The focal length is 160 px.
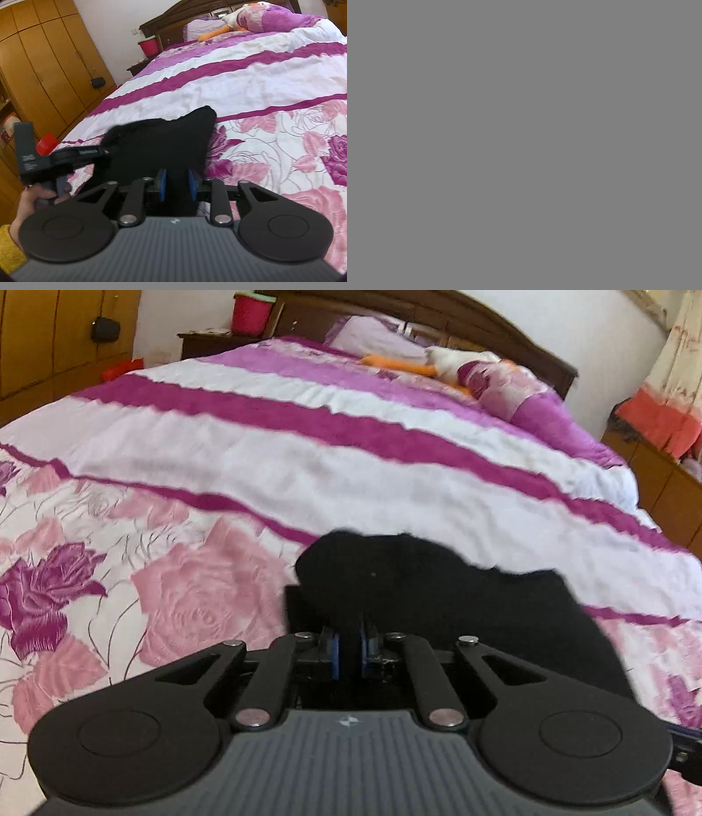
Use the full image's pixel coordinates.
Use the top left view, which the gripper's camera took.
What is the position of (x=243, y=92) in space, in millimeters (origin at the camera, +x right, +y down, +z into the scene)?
(140, -86, 306)

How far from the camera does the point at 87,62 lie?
2060 millimetres

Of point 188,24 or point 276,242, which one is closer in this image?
point 276,242

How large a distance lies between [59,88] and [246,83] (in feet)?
7.16

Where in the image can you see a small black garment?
(164,139)

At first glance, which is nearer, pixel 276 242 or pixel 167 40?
pixel 276 242

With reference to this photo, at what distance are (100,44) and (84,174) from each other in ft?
8.70

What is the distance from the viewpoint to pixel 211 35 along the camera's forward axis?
1.26 meters

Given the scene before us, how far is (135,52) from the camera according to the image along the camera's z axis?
216.5 cm

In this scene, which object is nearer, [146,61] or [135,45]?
[146,61]

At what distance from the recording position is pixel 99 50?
2.25 meters

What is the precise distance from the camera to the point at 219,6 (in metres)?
1.42

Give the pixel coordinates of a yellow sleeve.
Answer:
(9, 249)

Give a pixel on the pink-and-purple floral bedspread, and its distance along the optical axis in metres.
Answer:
(271,134), 0.204 metres

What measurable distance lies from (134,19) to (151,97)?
6.702 ft

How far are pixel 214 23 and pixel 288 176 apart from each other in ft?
5.91

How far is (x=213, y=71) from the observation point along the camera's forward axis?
0.48 m

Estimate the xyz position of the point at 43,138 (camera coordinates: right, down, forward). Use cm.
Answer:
(-146.4, 5.5, 133.5)

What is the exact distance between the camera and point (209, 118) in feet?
0.87

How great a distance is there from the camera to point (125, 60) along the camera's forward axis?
2288mm
